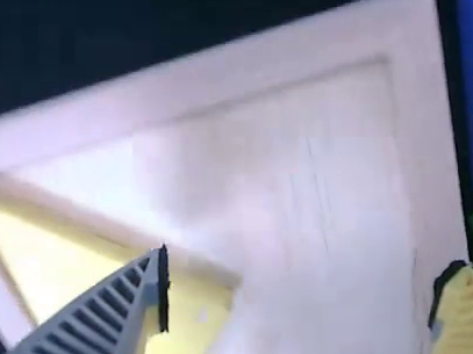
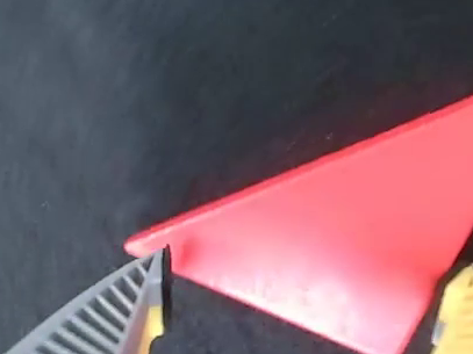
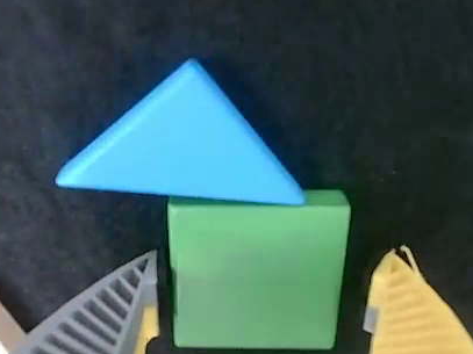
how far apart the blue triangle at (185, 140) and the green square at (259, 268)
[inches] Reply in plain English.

The blue triangle at (185, 140) and the green square at (259, 268) sit about 1.2 inches from each other.

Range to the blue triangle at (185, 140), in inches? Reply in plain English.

Looking through the camera, the blue triangle at (185, 140) is about 3.6 inches away.

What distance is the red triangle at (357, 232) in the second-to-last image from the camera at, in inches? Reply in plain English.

The distance from the camera to the red triangle at (357, 232) in the second-to-last image is 4.9 inches.

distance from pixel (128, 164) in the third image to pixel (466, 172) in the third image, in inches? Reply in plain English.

Pixel (466, 172) in the third image lies at a distance from pixel (128, 164) in the third image of about 2.6 inches.

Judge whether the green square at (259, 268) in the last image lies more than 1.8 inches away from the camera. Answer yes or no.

Yes.

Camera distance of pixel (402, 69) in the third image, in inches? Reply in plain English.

The distance from the camera to pixel (402, 69) in the third image comes out to 3.9 inches.

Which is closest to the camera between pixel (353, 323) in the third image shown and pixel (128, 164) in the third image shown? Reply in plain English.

Between pixel (128, 164) in the third image shown and pixel (353, 323) in the third image shown, the nearer to the camera turns out to be pixel (128, 164) in the third image shown.

